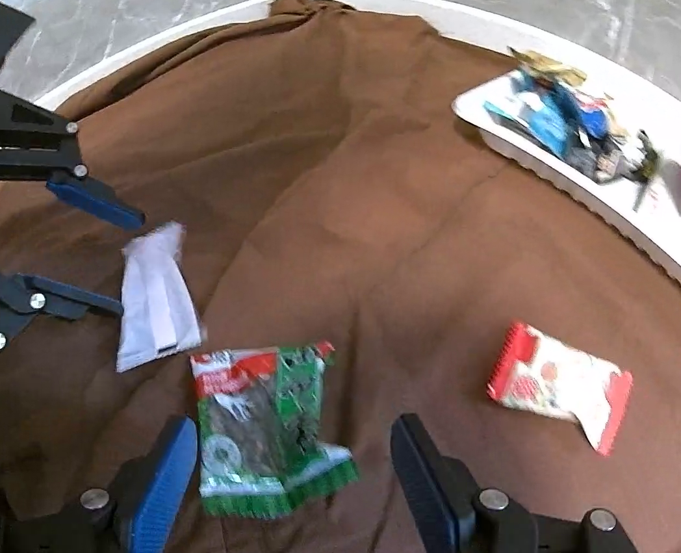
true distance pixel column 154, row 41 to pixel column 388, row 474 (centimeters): 53.9
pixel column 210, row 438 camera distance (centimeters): 15.3
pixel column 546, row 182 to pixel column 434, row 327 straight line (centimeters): 14.2
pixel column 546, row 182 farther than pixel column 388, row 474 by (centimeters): 8.3
